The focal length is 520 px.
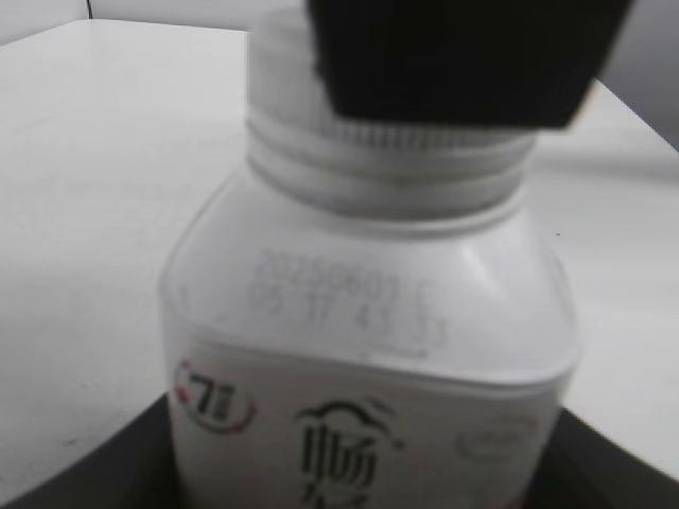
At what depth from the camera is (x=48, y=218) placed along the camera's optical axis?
0.22m

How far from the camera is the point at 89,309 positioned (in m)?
0.18

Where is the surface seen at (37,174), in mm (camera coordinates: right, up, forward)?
(-144, 31, 248)

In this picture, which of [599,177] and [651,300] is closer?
[651,300]

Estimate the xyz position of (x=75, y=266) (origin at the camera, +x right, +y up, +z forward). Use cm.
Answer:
(-9.9, -1.0, 19.4)

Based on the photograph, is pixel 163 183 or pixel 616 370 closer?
pixel 616 370

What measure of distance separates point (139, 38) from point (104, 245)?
0.996 feet

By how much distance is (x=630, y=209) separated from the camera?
262 millimetres

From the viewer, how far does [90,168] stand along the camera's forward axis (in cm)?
25.7

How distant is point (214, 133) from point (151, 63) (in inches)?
5.24

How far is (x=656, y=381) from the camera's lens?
166 mm

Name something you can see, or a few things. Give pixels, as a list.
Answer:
- cap (284, 73)
- bottle (367, 350)

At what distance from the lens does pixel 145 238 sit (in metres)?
0.21

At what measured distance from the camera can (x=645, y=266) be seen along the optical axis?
220mm

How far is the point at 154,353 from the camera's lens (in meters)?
0.16

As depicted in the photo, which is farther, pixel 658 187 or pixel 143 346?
pixel 658 187

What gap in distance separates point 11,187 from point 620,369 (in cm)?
25.7

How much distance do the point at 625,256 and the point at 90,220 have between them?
22.8cm
